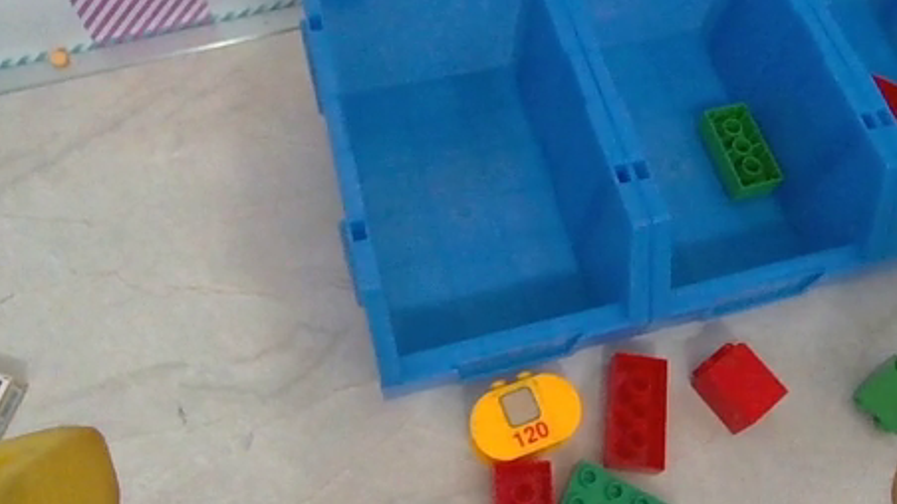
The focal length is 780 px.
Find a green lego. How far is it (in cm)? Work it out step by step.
Pixel: (743, 145)
Edges: (718, 106), (760, 195)
Size in pixels = √((760 - 718)² + (195 - 106)²) = 98 px
Physical size ≈ 7.1 cm
Depth = focal length · physical size / size in pixels = 780 · 7.1 / 98 = 56.5 cm
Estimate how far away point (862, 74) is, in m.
0.464
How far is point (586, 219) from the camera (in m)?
0.477
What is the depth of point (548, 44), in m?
0.483
